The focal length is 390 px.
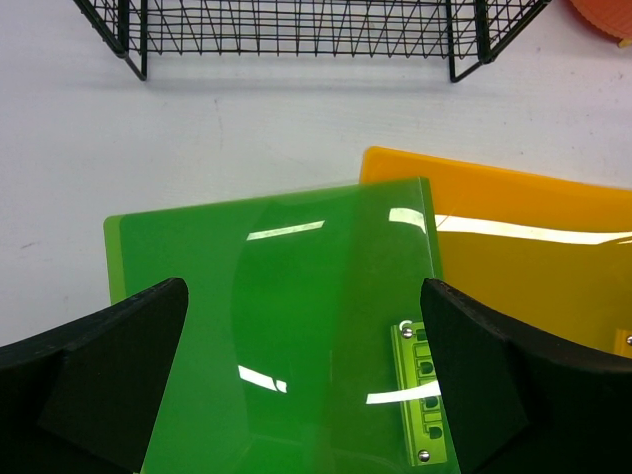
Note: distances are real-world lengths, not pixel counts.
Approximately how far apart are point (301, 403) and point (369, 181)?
0.562 ft

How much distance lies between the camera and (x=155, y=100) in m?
0.298

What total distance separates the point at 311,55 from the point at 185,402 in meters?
0.278

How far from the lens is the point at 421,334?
0.913 ft

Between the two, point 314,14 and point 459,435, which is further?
point 314,14

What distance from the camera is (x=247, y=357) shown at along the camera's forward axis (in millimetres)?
279

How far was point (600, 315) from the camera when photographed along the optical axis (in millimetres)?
289

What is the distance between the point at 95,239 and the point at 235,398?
154 millimetres

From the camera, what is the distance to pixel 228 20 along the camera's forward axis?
30.8cm

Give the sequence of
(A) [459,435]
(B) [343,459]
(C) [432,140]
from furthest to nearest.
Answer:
(C) [432,140] → (B) [343,459] → (A) [459,435]

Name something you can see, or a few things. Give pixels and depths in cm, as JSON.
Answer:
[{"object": "green folder", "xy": [295, 338], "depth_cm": 28.2}, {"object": "folders", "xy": [285, 288], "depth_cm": 28.6}]

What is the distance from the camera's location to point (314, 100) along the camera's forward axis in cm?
30.7

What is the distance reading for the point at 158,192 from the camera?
11.47 inches

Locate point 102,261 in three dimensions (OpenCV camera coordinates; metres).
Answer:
(-0.156, 0.018, 0.283)

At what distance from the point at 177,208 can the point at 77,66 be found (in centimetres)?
13.5

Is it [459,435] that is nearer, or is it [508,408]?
[508,408]

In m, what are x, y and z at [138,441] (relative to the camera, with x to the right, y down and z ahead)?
(-0.051, 0.059, 0.110)

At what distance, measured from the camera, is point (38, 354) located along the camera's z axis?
76mm
